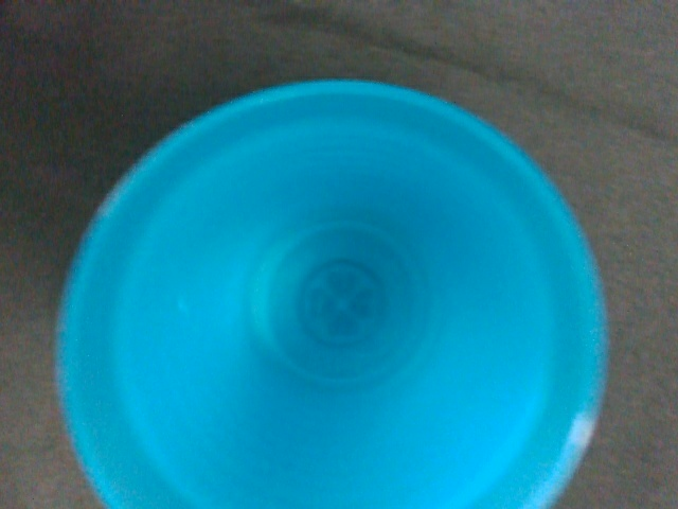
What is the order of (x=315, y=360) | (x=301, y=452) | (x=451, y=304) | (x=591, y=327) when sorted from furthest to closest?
(x=315, y=360)
(x=451, y=304)
(x=301, y=452)
(x=591, y=327)

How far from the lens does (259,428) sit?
0.473 feet

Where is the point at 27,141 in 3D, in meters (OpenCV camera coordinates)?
(-0.094, -0.034, 0.195)

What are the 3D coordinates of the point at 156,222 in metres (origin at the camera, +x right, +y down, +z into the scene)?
(-0.032, -0.006, 0.112)

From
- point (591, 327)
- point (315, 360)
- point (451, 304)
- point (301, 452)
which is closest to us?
point (591, 327)

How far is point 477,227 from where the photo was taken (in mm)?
127

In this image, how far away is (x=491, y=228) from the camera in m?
0.121

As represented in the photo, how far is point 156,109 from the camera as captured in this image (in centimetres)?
19.4

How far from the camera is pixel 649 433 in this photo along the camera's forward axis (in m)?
0.191

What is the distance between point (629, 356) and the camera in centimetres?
19.1

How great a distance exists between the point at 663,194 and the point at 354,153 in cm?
11.4

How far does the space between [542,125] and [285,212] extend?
0.083 meters

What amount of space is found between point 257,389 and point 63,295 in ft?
0.243

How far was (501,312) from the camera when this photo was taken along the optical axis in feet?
0.427

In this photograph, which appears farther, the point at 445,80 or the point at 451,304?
the point at 445,80

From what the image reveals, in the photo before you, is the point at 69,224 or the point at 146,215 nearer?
the point at 146,215

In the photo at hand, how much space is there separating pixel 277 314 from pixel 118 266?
83 millimetres

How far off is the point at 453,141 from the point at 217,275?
0.238ft

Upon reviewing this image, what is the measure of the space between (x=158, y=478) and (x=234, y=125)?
0.190 ft

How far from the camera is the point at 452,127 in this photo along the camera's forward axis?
9.7 cm

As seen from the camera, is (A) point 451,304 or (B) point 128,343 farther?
(A) point 451,304

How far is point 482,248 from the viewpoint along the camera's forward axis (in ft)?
0.429

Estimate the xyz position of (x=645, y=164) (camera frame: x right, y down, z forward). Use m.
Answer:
(0.090, -0.027, 0.191)
